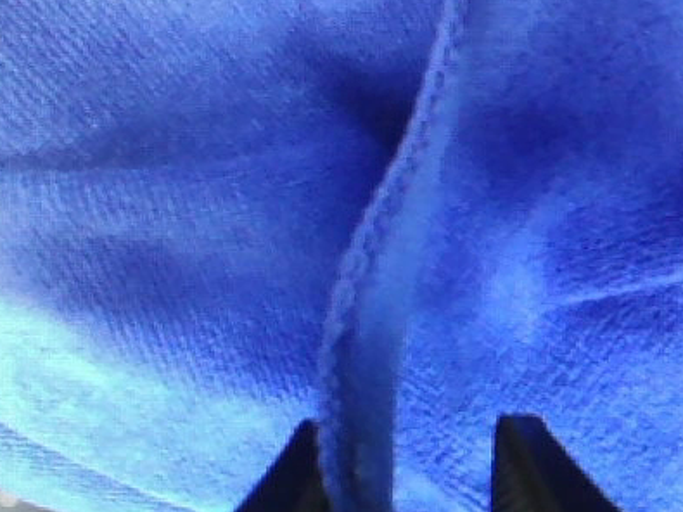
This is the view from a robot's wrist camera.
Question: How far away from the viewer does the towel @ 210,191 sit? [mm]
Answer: 125 mm

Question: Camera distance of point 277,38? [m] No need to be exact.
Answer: 0.12 m

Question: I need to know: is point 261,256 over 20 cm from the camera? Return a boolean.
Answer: false

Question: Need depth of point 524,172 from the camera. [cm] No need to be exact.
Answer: 12 cm

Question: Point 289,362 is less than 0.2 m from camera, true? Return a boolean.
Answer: true

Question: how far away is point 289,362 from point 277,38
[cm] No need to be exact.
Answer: 5 cm

